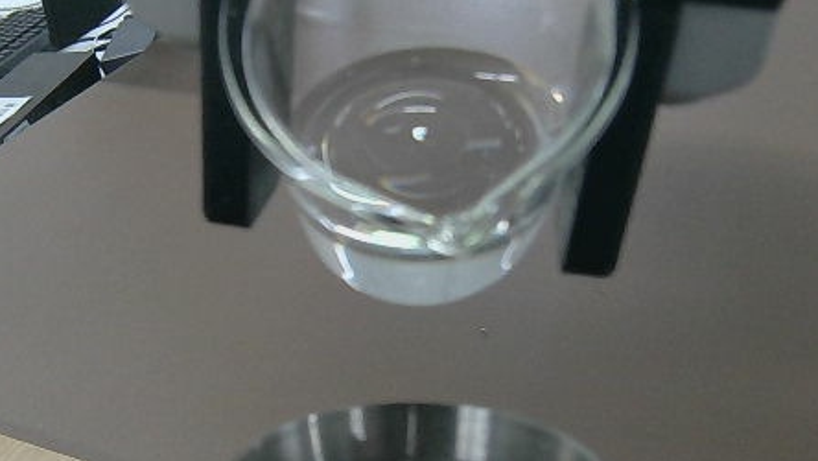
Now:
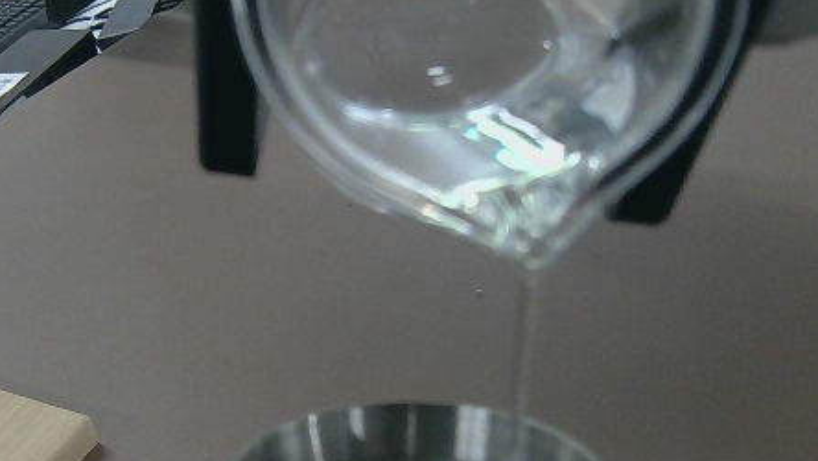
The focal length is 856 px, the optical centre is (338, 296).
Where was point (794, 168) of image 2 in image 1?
[801, 201]
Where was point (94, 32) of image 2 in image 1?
[98, 53]
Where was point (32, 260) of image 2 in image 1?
[33, 296]
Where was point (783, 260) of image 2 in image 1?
[791, 298]
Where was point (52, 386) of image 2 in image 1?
[53, 428]
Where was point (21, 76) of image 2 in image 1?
[24, 100]
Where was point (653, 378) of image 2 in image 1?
[659, 423]
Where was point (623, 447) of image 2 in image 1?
out of view
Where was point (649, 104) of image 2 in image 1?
moved
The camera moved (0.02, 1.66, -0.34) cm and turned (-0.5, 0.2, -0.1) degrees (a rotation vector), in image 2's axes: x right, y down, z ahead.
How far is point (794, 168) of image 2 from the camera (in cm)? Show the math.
In image 1: (801, 201)
Lens distortion: small
Corrected for the turn = (801, 201) rotated by (0.5, -0.2, 0.1) degrees = (798, 194)
Parallax in y = 194 - 168 = 26 px
Pixels from centre = 194 - 296 = -102 px
Depth = (focal length * move down - pixels from centre * move ahead) / parallax = (856 * 1.66 - (-102) * (-0.34)) / 26 = (1420.96 - 34.68) / 26 = 1386.28 / 26 = 53.3 cm
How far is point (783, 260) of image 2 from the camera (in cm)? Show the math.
In image 1: (791, 298)
Lens distortion: small
Corrected for the turn = (791, 298) rotated by (0.5, -0.2, 0.1) degrees = (787, 291)
Parallax in y = 291 - 260 = 31 px
Pixels from centre = 291 - 296 = -5 px
Depth = (focal length * move down - pixels from centre * move ahead) / parallax = (856 * 1.66 - (-5) * (-0.34)) / 31 = (1420.96 - 1.7) / 31 = 1419.26 / 31 = 45.8 cm
